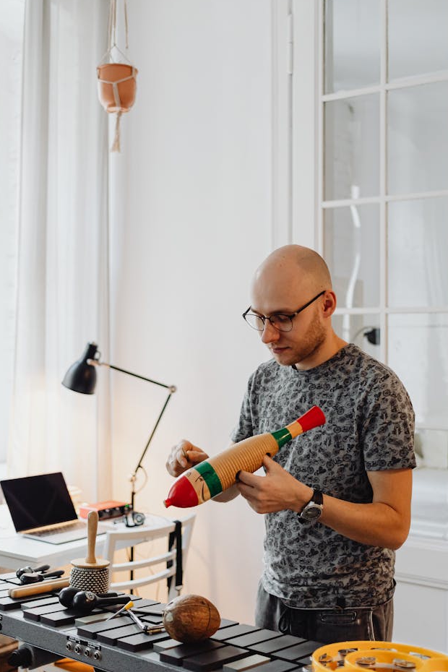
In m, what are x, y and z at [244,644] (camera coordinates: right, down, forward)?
(0.04, 0.59, 1.62)

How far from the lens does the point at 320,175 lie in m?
3.35

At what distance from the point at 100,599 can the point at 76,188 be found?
7.55 feet

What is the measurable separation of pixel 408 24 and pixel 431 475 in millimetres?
1656

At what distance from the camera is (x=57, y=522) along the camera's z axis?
313 centimetres

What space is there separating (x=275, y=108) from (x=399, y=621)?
6.71 feet

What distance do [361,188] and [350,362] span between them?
1.57 m

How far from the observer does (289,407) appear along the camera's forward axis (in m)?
1.91

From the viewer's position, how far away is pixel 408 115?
3.15 m

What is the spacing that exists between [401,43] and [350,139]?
1.28 feet

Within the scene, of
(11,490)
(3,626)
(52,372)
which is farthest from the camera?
(52,372)

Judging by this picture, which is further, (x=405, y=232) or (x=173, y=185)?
(x=173, y=185)

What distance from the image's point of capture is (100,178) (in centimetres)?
386

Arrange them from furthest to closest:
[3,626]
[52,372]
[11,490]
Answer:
[52,372] → [11,490] → [3,626]

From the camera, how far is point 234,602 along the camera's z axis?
11.7ft

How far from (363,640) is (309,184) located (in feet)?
6.75

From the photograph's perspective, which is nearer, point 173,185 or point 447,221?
point 447,221

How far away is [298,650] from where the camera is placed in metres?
1.58

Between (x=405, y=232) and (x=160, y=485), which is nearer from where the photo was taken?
(x=405, y=232)

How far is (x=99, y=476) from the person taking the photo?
3805mm

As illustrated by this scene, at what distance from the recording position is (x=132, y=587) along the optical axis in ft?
9.21

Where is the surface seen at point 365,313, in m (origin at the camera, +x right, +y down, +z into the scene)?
(0.54, -0.09, 3.23)

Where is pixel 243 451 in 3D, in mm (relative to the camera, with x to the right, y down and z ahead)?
(39, 225, 1647)
